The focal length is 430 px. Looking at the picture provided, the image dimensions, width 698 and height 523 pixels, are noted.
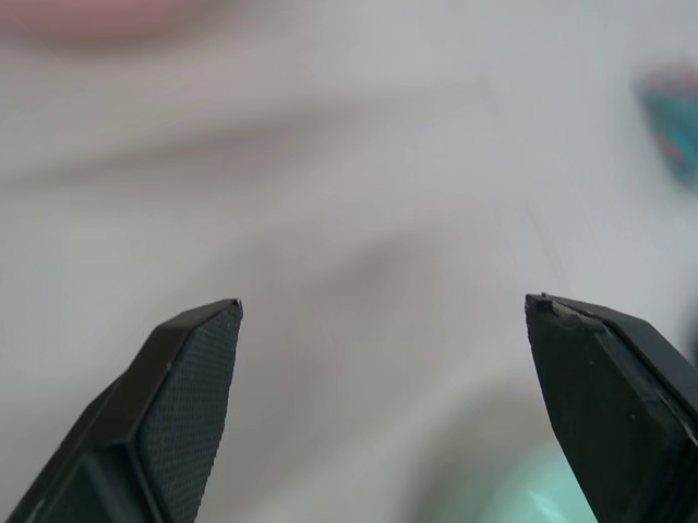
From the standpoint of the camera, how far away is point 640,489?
0.062 meters

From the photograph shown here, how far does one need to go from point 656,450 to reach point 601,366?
0.014 m

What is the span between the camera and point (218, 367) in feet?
0.284

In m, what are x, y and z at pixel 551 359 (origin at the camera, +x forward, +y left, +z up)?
(0.088, -0.043, -0.020)

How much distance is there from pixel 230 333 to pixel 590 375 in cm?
7.1

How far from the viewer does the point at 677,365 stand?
0.064 m

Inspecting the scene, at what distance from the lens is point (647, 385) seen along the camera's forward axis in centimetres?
6.3

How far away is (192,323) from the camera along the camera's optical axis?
0.255ft

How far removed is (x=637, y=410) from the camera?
6.2 centimetres

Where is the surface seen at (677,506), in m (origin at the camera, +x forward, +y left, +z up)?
(0.059, -0.046, -0.034)

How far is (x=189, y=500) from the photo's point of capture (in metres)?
0.070

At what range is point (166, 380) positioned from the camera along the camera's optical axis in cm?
6.4

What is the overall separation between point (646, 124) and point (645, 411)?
41.3 centimetres

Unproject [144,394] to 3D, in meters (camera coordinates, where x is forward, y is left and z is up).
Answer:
(0.061, 0.029, -0.019)

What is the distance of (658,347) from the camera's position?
0.068 metres
